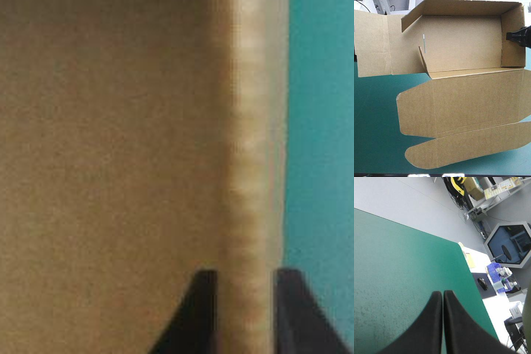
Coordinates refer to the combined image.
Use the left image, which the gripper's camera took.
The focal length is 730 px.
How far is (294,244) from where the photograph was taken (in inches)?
20.10

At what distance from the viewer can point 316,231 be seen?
0.509 meters

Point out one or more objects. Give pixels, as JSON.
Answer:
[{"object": "box", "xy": [249, 92]}]

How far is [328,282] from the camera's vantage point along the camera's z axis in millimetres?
490

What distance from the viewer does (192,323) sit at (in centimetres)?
10.0

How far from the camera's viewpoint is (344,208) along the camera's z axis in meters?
0.508
